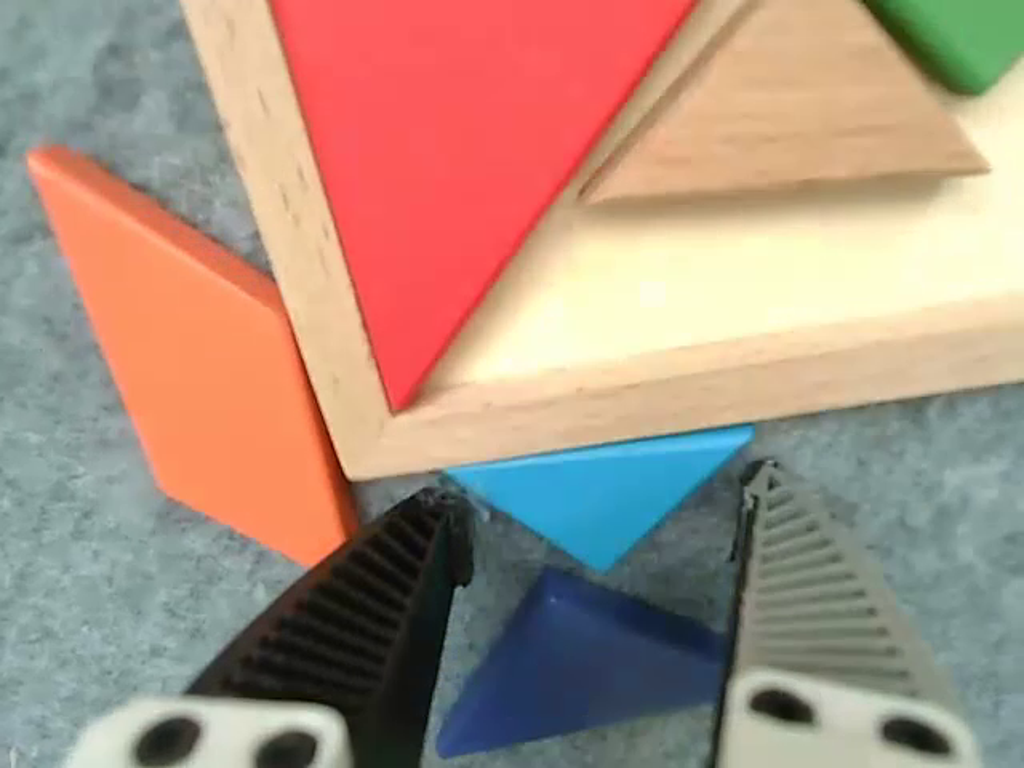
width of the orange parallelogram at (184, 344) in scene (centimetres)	2.6
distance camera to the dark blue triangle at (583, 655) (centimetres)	12.5
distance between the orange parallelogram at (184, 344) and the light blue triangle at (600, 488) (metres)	0.062
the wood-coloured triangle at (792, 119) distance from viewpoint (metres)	0.085
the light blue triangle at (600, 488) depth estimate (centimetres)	11.0
